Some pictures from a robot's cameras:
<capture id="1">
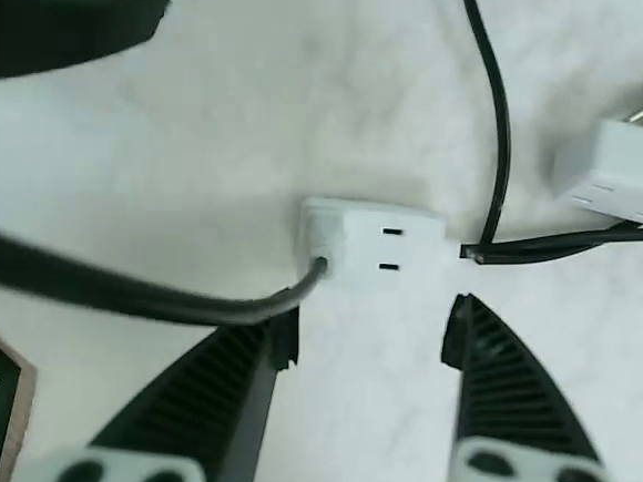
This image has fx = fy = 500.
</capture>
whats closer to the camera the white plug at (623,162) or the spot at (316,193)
The white plug at (623,162).
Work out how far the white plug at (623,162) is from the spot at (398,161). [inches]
2.8 inches.
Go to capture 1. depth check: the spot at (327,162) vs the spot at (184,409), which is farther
The spot at (327,162).
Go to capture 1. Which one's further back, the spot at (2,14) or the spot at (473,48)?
The spot at (473,48).
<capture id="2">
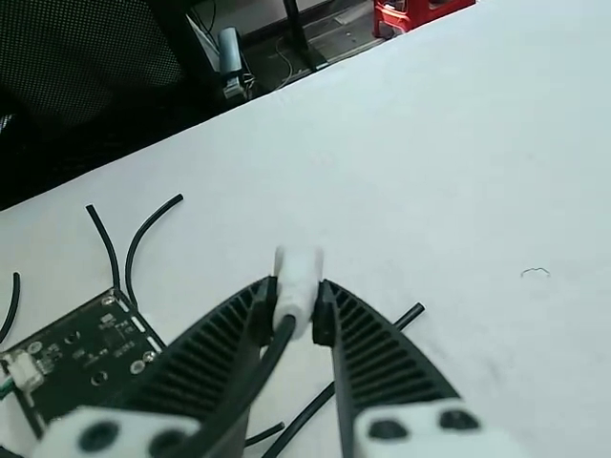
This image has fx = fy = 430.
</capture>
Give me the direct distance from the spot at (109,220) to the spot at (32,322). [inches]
3.9 inches.
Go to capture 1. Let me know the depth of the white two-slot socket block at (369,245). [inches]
7.2 inches.
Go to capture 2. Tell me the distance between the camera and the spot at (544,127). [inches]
12.4 inches.
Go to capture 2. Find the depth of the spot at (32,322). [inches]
12.6 inches.
